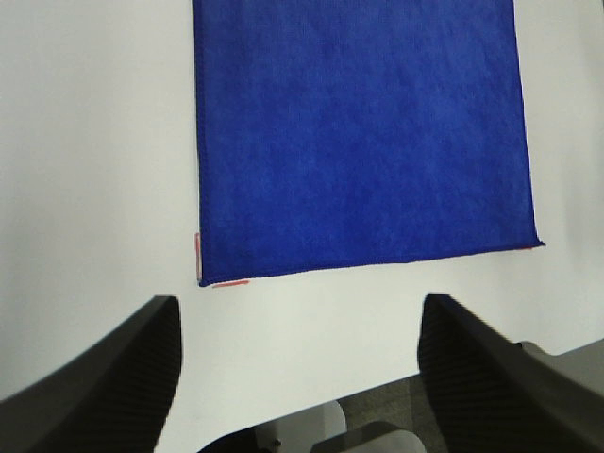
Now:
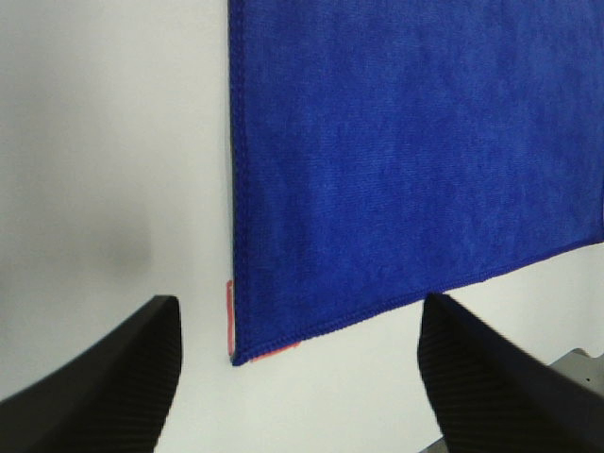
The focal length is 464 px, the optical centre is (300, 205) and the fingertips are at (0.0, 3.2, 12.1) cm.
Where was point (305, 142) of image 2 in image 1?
[246, 153]
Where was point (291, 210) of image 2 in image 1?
[238, 193]
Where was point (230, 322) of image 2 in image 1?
[198, 259]
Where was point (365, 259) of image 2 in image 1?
[297, 231]
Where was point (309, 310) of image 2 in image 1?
[254, 259]
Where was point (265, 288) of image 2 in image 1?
[221, 240]
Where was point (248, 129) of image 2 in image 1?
[207, 143]
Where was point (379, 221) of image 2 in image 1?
[307, 207]
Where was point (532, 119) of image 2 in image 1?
[440, 147]
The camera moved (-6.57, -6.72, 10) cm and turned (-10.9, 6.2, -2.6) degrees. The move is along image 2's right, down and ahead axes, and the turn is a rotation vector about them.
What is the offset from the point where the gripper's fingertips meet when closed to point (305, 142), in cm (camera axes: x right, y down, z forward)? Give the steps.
Same point in image 1: (246, 153)
Lens distortion: small
Without the rotation = (246, 153) rotated by (10.9, -6.2, 2.6) degrees = (195, 55)
Parallax in x = 195 - 305 = -110 px
Pixels from centre = 195 - 300 = -105 px
Depth = (focal length * move right - pixels from centre * move ahead) / parallax = (464 * (-6.57) - (-105) * 10) / (-110) = (-3048.48 - (-1050)) / (-110) = -1998.48 / (-110) = 18.2 cm
Right of the camera = (x - centre x) * depth / focal length = (305 - 300) * 18.2 / 464 = 0.2 cm
Down from the camera = (y - centre y) * depth / focal length = (142 - 205) * 18.2 / 464 = -2.5 cm
From the fingertips = (right, down, depth) - fingertips = (0.2, -2.5, 18.2) - (0.0, 3.2, 12.1) = (0.2, -5.7, 6.1) cm
Would closing now pinch that exact spot? no
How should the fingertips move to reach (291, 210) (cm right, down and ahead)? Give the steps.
Same point in image 1: (238, 193)
Lens distortion: small
Without the rotation = (238, 193) rotated by (10.9, -6.2, 2.6) degrees = (186, 98)
Parallax in y = 98 - 210 = -112 px
Pixels from centre = 98 - 205 = -107 px
Depth = (focal length * move down - pixels from centre * move ahead) / parallax = (464 * (-6.72) - (-107) * 10) / (-112) = (-3118.08 - (-1070)) / (-112) = -2048.08 / (-112) = 18.3 cm
Right of the camera = (x - centre x) * depth / focal length = (291 - 300) * 18.3 / 464 = -0.4 cm
Down from the camera = (y - centre y) * depth / focal length = (210 - 205) * 18.3 / 464 = 0.2 cm
From the fingertips = (right, down, depth) - fingertips = (-0.4, 0.2, 18.3) - (0.0, 3.2, 12.1) = (-0.4, -3.0, 6.2) cm
Would closing now pinch that exact spot? no
